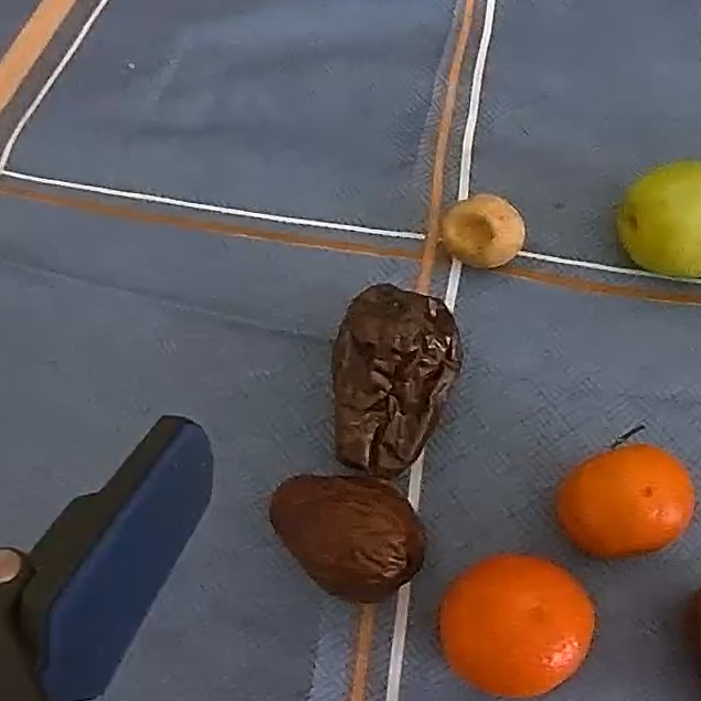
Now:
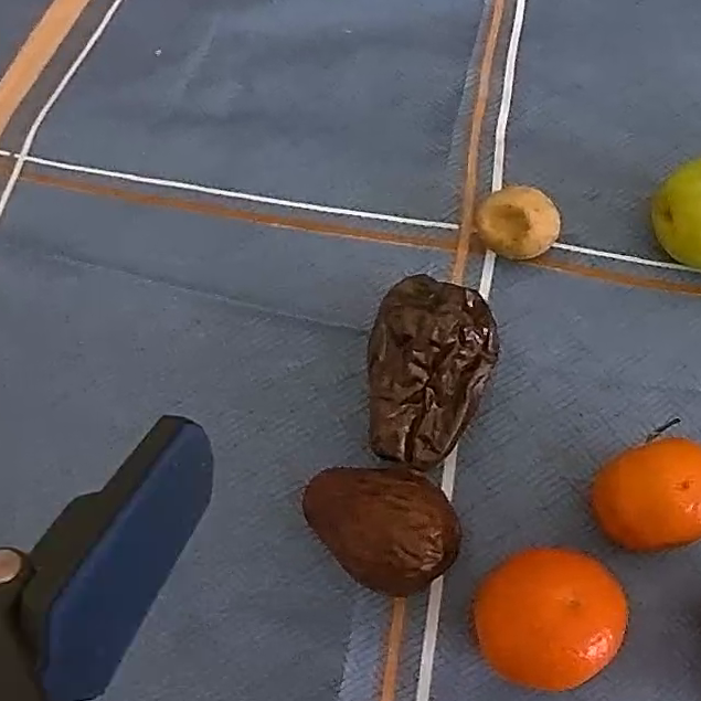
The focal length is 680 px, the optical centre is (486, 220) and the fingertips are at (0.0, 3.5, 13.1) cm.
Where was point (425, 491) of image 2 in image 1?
[389, 499]
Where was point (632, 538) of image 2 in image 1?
[597, 544]
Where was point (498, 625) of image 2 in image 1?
[463, 632]
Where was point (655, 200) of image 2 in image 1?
[620, 207]
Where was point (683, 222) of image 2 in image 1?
[648, 228]
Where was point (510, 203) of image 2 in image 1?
[474, 212]
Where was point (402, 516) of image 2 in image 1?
[365, 522]
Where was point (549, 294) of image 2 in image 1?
[515, 302]
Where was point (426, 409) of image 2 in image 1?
[390, 417]
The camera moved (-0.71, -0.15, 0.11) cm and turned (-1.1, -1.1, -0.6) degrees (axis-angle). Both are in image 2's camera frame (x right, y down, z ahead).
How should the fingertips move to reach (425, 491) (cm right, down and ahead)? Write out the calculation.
In image 1: (389, 499)
Lens distortion: too large to triangulate
Depth ≈ 16.6 cm
Right of the camera ≈ -1.6 cm
Down from the camera ≈ 7.0 cm
Offset = (right, down, depth) - fingertips = (-1.6, 7.0, 16.6) - (0.0, 3.5, 13.1) = (-1.6, 3.5, 3.5) cm
Between the fingers? no
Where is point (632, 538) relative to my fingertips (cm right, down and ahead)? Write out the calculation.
In image 1: (597, 544)
Lens distortion: too large to triangulate
Depth ≈ 16.2 cm
Right of the camera ≈ 3.8 cm
Down from the camera ≈ 8.3 cm
Offset = (right, down, depth) - fingertips = (3.8, 8.3, 16.2) - (0.0, 3.5, 13.1) = (3.8, 4.8, 3.1) cm
Between the fingers? no
